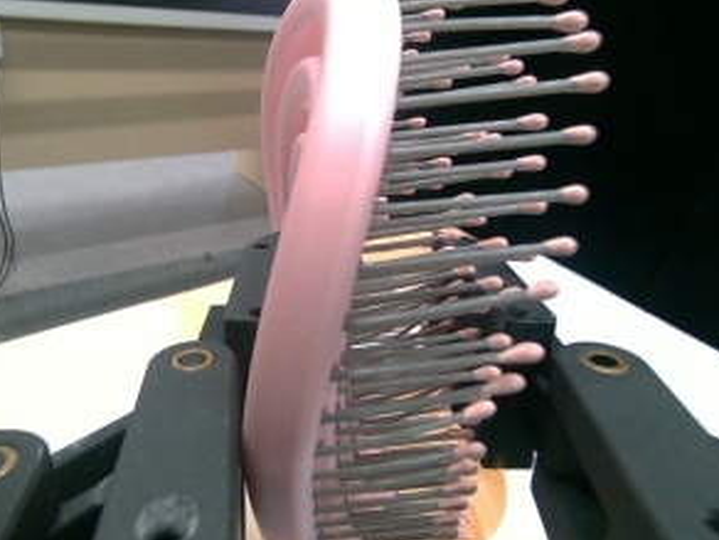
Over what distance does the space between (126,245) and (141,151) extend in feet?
1.169

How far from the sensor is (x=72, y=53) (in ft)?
3.895

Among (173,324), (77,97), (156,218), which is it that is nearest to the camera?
(173,324)

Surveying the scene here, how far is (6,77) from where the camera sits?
44.15 inches

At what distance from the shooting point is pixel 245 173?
7.042 feet

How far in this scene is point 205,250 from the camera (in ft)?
5.559

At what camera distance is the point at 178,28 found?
131.7cm

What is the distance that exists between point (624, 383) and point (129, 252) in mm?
1709

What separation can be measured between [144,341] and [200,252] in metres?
1.381

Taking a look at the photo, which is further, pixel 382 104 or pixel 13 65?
pixel 13 65

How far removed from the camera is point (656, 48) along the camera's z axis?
98.9cm

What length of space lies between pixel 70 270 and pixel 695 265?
1519mm

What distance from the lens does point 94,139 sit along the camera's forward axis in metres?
1.320

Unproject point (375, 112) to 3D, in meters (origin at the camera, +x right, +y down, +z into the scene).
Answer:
(0.002, -0.018, 0.063)

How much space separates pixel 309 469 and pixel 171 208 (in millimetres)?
1940

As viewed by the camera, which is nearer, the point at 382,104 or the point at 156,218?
the point at 382,104

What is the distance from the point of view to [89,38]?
1195 mm

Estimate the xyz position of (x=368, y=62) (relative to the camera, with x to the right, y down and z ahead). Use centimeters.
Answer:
(0.1, -2.5, 6.4)

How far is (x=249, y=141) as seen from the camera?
64.32 inches

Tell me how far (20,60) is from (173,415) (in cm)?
138.2

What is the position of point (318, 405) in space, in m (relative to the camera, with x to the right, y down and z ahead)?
(-0.005, 0.017, 0.066)

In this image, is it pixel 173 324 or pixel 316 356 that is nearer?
pixel 316 356

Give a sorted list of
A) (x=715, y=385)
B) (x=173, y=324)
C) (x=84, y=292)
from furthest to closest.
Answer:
(x=84, y=292), (x=715, y=385), (x=173, y=324)
